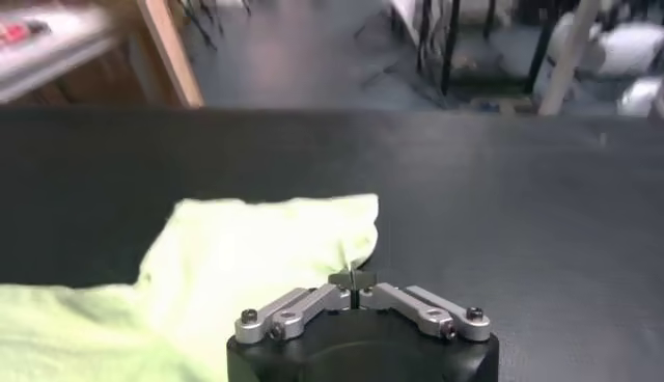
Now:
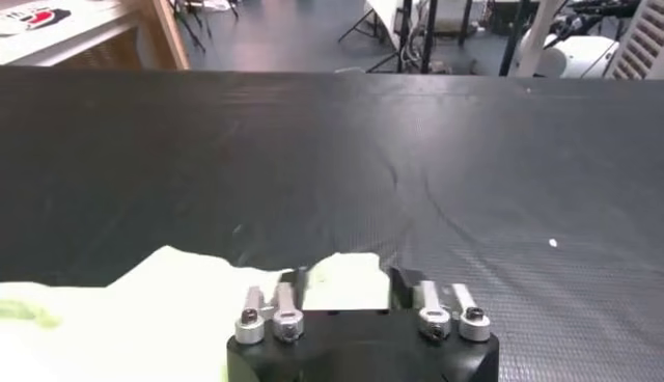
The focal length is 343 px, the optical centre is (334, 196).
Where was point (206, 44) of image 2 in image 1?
[218, 42]
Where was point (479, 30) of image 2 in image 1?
[506, 21]
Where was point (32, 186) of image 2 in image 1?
out of view
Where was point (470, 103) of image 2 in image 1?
[522, 164]
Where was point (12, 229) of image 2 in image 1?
out of view
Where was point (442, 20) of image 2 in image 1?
[466, 10]
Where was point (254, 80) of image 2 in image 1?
[235, 124]
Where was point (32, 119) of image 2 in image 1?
out of view
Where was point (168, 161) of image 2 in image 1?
[98, 268]
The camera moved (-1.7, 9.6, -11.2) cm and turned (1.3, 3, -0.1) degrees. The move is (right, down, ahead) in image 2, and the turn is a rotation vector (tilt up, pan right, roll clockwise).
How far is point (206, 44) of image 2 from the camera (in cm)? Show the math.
Match in image 1: (218, 42)
Lens distortion: small
With the camera's turn undone = (218, 42) rotated by (-1.3, -3, 0.1) degrees = (199, 48)
Disparity in x = 199 - 206 = -7 px, too small to triangulate
Depth ≈ 317.7 cm
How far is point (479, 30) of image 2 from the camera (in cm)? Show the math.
Match in image 1: (506, 21)
Lens distortion: small
With the camera's turn undone = (506, 21) rotated by (-1.3, -3, 0.1) degrees = (483, 35)
Disparity in y = 35 - 30 = 5 px, too small to triangulate
Depth ≈ 319.5 cm
